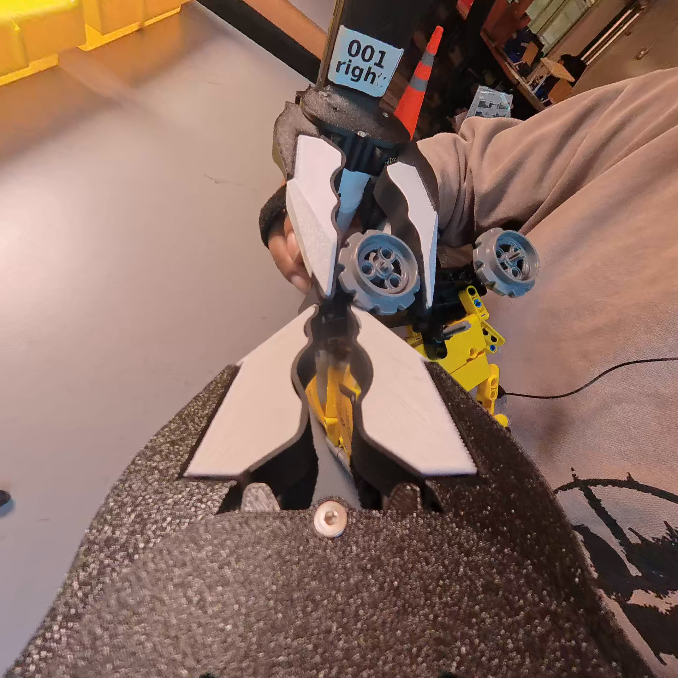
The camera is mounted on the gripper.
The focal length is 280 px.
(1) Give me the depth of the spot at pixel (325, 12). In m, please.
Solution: 0.460 meters.
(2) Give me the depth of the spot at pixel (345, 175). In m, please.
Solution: 0.180 meters.
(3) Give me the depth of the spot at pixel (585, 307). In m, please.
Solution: 0.247 meters.
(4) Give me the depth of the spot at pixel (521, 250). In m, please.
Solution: 0.150 meters.
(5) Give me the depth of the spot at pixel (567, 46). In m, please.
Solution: 4.115 meters.
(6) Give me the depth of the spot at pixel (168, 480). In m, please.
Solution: 0.062 meters.
